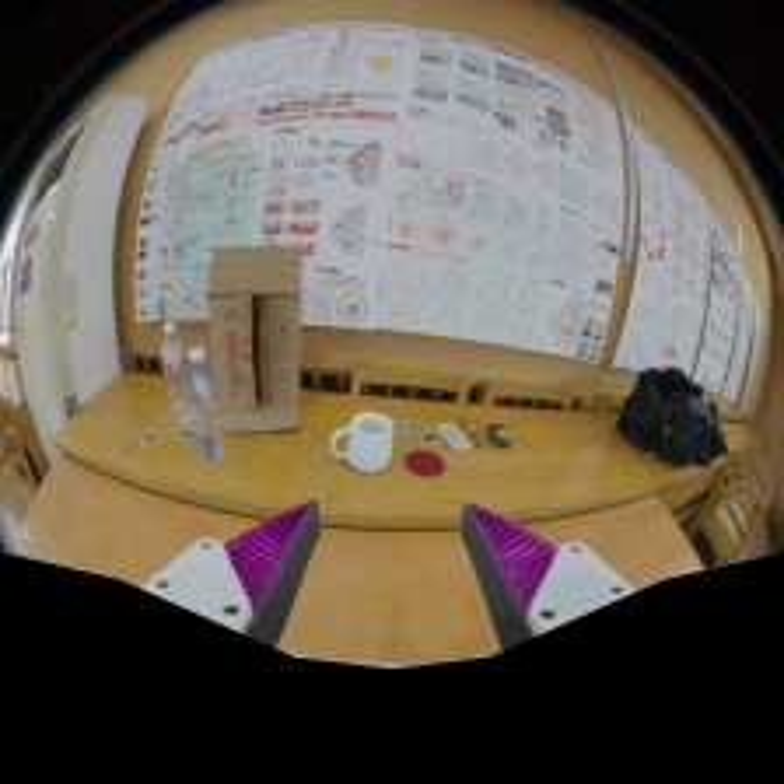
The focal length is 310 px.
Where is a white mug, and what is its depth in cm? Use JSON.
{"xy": [365, 442], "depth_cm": 55.7}
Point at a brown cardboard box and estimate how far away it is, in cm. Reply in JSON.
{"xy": [253, 334], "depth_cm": 68.3}
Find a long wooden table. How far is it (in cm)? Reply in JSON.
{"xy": [386, 491], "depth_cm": 55.5}
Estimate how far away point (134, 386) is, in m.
0.725
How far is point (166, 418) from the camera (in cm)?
62.6
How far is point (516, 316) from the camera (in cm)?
86.0
